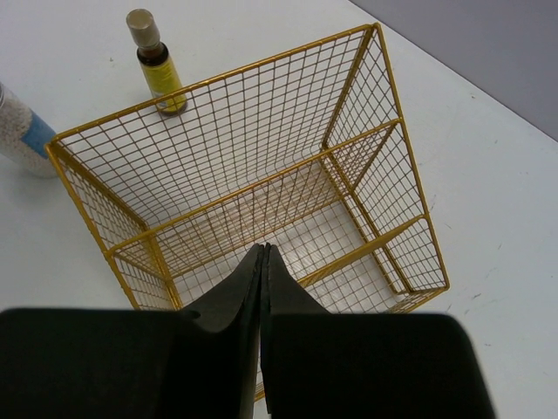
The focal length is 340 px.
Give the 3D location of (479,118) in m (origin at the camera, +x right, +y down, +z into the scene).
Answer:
(0.313, -0.150, 0.527)

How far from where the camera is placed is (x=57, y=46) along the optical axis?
0.512m

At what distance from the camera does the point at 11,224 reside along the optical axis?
43.0 centimetres

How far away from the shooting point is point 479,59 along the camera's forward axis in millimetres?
511

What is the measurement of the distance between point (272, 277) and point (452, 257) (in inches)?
16.86

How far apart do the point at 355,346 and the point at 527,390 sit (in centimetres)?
52.7

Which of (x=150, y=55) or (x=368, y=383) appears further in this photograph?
(x=150, y=55)

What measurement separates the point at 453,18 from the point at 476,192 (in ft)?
0.836

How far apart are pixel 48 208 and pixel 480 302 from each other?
22.75 inches

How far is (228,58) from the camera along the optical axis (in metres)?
0.526

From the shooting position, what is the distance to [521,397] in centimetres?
41.3

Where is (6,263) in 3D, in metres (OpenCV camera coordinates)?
(-0.336, 0.060, 0.416)

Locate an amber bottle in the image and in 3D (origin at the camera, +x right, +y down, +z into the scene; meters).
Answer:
(157, 65), at (-0.143, -0.174, 0.398)

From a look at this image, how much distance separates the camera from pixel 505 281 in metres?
0.454

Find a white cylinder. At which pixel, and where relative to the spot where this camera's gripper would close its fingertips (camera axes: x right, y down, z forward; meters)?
(22,131), offset (-0.274, -0.107, 0.218)

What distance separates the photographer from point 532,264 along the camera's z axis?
0.463 meters

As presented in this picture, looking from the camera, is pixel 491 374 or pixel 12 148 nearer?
pixel 12 148

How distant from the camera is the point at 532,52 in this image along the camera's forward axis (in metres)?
0.459

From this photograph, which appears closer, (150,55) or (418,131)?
(150,55)
